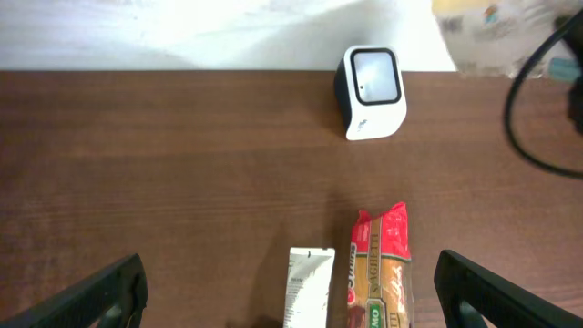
**Estimate the white barcode scanner's real width, not how big it looks in the image.**
103 mm.

**Where along the depth axis is the packet at column 379, row 274, counting from the camera?**
347 mm.

